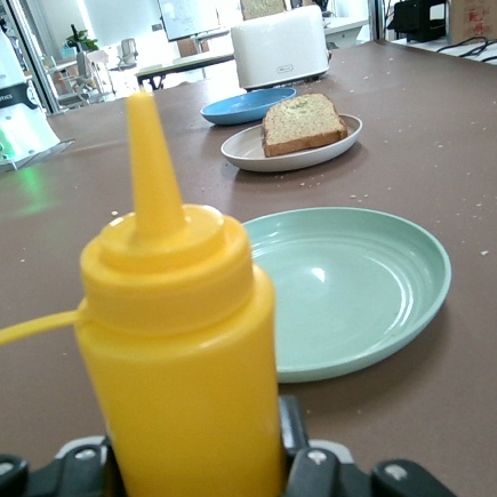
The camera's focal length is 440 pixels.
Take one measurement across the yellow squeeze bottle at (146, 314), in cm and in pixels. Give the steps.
Physical size ≈ 4.2 cm
Edges: (78, 318), (273, 307)
Apparent size = √((273 − 78)² + (318 − 307)²) = 195 px
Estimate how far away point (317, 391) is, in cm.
24.7
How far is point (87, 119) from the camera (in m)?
1.274
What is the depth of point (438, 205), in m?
0.409
